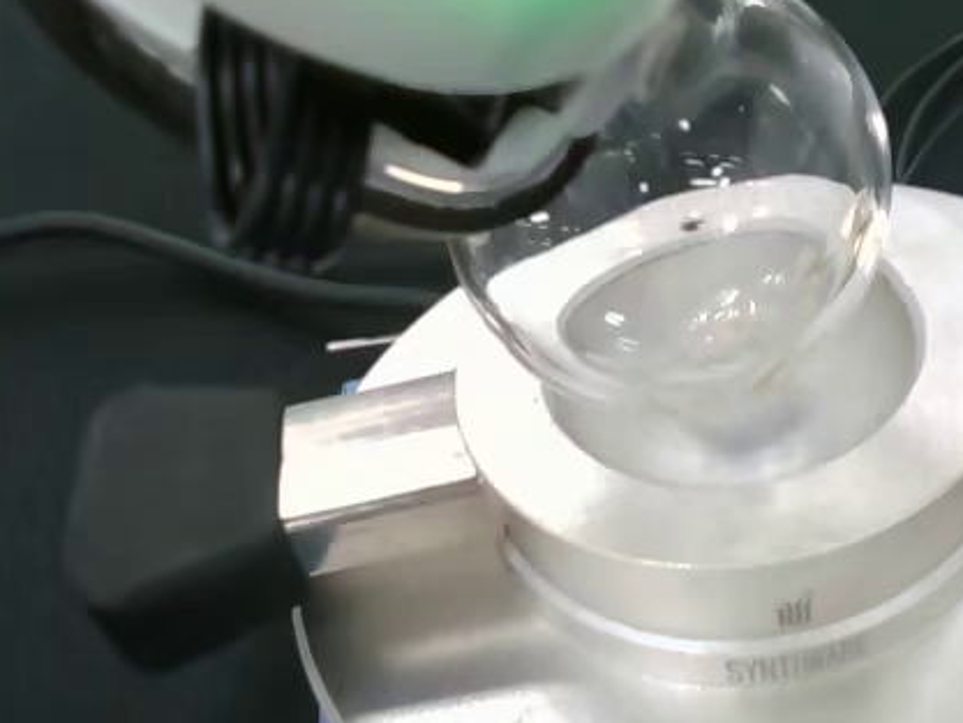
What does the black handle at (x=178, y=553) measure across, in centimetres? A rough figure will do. 3
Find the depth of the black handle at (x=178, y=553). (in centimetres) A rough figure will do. 19
